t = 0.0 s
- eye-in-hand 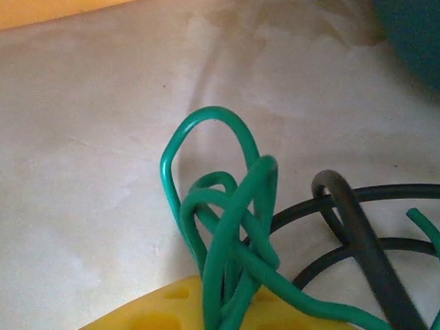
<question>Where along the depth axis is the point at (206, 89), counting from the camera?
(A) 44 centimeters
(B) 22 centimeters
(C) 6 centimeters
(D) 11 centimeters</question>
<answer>(D)</answer>
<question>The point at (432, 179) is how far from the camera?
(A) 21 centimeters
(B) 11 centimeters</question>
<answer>(B)</answer>
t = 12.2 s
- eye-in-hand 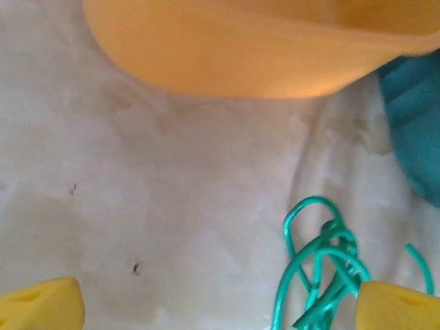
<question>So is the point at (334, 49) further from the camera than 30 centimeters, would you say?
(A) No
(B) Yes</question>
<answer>(A)</answer>
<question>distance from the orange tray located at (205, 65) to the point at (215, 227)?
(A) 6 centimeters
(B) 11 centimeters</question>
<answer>(A)</answer>
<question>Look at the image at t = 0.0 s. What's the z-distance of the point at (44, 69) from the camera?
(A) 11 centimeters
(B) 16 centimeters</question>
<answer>(A)</answer>
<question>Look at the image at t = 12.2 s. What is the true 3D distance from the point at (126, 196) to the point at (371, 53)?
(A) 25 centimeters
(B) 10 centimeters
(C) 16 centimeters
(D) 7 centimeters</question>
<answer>(B)</answer>
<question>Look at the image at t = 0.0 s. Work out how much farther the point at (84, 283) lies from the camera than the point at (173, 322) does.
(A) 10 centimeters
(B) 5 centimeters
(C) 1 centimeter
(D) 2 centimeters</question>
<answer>(D)</answer>
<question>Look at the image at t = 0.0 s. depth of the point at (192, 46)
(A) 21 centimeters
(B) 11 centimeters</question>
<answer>(B)</answer>
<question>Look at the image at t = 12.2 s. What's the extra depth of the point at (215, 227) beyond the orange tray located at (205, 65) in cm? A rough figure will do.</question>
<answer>2 centimeters.</answer>
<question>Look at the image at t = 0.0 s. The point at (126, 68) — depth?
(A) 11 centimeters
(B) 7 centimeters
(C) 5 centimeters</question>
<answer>(A)</answer>
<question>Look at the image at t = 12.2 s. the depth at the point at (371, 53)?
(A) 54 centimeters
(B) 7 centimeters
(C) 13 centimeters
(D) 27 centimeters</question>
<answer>(C)</answer>
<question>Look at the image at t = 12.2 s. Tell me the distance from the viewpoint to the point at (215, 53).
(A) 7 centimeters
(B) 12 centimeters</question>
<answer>(B)</answer>
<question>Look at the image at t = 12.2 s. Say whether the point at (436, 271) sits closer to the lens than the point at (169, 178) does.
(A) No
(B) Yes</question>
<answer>(A)</answer>
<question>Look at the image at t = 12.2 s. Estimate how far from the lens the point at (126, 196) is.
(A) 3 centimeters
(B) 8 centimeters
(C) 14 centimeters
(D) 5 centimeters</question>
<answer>(C)</answer>
